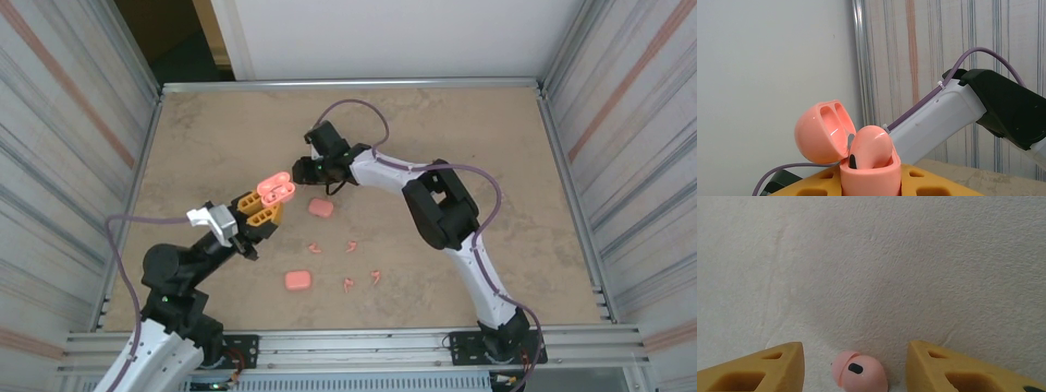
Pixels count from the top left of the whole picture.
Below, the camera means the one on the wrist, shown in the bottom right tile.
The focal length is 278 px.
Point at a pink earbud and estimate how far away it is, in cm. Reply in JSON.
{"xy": [861, 377], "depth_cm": 9.5}
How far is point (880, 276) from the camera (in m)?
0.105
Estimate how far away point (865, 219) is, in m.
0.111
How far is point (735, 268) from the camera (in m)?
0.147
